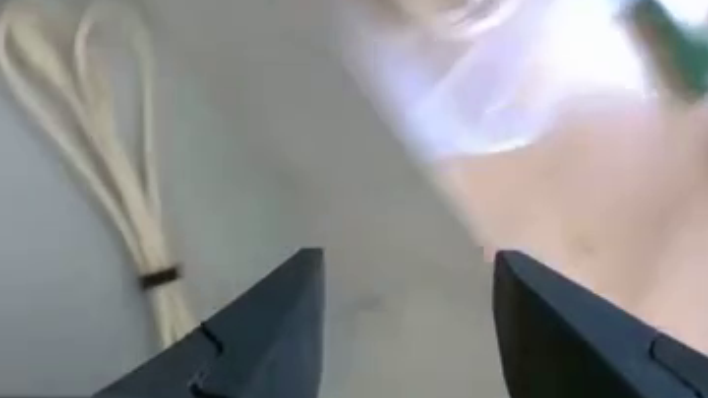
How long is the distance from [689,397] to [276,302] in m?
0.047

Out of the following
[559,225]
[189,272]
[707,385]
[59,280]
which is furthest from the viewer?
[559,225]

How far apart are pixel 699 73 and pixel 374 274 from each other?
306 millimetres

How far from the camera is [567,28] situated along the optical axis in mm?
361

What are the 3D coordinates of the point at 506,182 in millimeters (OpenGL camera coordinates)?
(75, 9, -314)

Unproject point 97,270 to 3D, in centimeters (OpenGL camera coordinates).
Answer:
(-8.3, -2.3, -20.5)

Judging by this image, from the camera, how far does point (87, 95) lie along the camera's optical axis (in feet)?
0.691

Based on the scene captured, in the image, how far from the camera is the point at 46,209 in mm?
200

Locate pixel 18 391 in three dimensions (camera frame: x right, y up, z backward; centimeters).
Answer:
(-9.9, -5.6, -18.9)

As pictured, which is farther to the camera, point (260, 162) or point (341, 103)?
point (260, 162)

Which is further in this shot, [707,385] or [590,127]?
[590,127]

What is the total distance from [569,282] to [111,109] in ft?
0.567

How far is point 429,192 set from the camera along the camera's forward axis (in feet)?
0.657

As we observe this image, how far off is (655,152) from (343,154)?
250 millimetres

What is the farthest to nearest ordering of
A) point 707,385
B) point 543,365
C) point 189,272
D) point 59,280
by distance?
point 189,272
point 59,280
point 543,365
point 707,385

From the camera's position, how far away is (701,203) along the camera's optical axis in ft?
1.319

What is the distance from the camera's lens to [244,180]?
0.236 m

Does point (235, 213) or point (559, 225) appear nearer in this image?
point (235, 213)

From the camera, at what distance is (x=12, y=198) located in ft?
0.640

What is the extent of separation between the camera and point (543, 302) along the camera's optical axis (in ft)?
0.277

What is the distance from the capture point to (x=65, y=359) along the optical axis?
197mm

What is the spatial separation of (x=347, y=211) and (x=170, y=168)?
0.211 ft

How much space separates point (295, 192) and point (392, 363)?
7.8 centimetres
